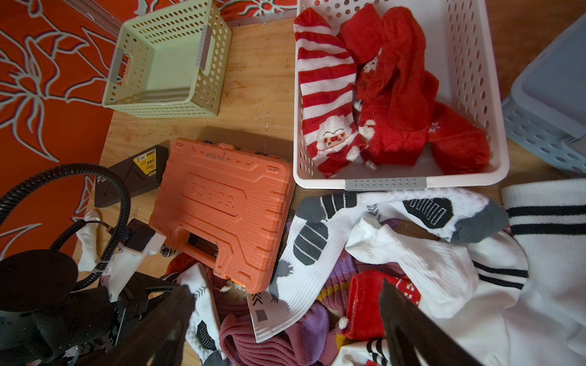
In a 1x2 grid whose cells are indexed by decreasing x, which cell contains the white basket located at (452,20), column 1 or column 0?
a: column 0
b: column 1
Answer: a
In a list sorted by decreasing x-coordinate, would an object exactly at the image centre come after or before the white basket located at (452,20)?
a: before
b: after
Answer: b
